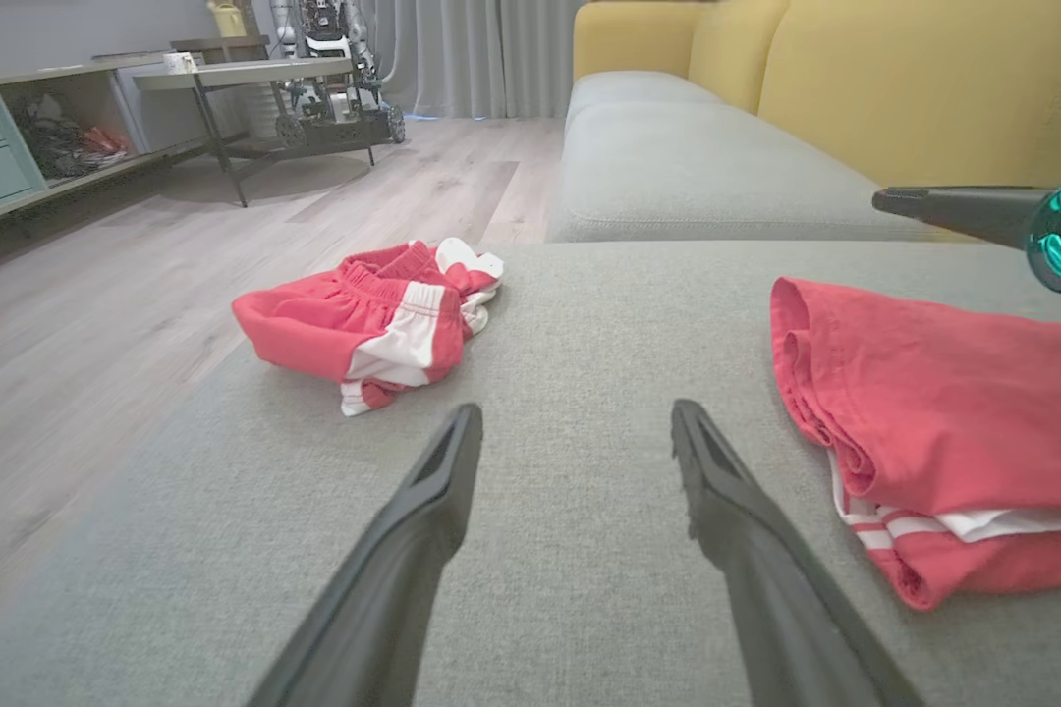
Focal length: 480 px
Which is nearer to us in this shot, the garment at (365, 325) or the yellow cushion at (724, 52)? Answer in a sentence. The garment is closer.
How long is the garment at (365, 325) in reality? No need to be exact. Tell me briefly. About 17 centimeters.
